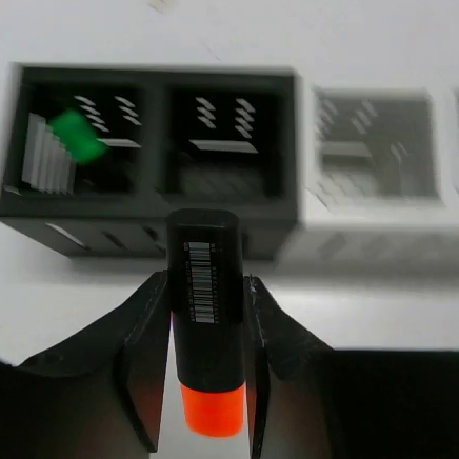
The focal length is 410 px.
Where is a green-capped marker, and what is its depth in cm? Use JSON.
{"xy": [79, 137], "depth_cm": 30.6}
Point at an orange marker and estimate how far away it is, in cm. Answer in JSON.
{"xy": [204, 251], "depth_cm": 13.4}
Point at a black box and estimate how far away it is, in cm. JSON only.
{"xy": [158, 76], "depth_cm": 26.9}
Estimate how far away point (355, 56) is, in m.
0.425
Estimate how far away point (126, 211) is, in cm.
25.0
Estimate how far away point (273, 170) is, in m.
0.284
